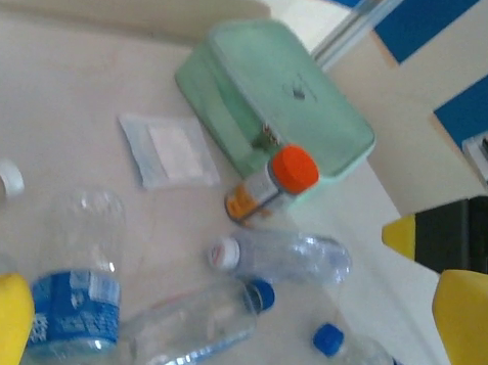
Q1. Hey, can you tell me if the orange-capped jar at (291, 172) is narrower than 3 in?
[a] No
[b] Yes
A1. [b] Yes

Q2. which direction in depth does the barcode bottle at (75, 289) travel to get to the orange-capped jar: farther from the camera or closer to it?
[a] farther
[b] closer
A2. [a] farther

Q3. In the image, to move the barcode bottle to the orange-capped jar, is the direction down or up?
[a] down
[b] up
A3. [b] up

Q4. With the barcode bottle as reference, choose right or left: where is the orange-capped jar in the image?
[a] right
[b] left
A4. [a] right

